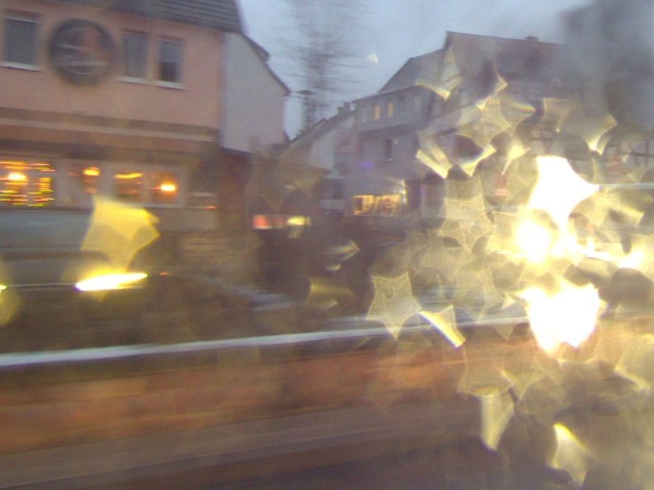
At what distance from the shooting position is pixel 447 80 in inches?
1521

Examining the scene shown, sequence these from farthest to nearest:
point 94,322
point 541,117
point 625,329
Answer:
1. point 541,117
2. point 625,329
3. point 94,322

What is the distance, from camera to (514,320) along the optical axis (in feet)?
20.4

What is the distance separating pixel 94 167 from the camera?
21.7 metres

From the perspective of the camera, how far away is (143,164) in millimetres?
21792

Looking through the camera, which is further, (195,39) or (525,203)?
(525,203)

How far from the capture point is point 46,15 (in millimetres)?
20296

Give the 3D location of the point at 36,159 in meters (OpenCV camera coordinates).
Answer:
(-7.41, -2.18, 20.56)

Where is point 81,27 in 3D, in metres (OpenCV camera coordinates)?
(-6.39, -5.59, 20.55)

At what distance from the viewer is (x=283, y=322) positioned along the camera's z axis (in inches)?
254

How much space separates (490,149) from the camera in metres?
34.5

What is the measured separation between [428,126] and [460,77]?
574 cm

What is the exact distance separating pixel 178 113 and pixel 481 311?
1623cm

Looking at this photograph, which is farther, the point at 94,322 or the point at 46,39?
the point at 46,39

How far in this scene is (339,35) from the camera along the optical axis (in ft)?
36.4

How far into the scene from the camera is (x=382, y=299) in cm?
775

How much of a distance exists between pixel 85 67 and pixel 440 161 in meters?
22.9

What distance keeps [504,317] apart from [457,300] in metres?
1.29

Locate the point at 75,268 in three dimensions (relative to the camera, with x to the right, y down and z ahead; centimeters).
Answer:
(-166, 14, 536)

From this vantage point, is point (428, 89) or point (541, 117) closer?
point (541, 117)

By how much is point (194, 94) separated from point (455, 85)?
18513 mm

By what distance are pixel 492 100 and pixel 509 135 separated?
6.20 ft

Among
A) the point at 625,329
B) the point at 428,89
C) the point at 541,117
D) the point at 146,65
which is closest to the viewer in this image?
the point at 625,329
